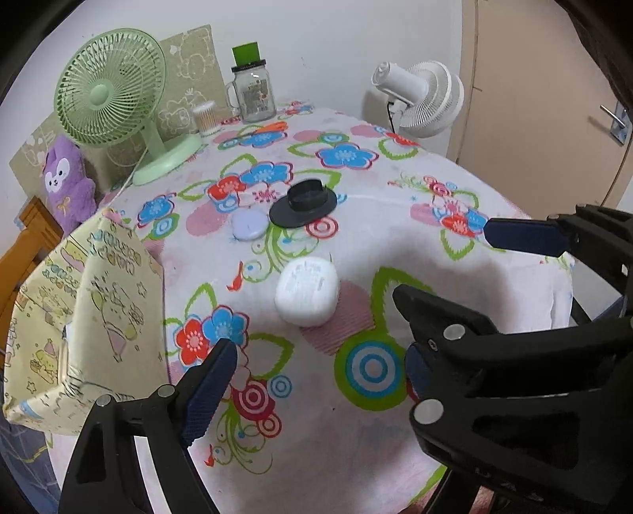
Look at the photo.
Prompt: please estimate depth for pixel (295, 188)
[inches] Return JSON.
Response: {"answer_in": 9.4}

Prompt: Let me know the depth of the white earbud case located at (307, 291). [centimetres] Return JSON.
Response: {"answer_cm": 16.6}

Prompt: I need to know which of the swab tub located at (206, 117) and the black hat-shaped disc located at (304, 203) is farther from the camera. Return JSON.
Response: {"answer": "swab tub"}

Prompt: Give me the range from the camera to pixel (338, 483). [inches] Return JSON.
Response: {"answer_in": 4.3}

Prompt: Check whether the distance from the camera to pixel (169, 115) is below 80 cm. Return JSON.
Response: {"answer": true}

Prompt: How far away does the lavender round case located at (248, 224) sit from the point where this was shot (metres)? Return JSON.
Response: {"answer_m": 0.228}

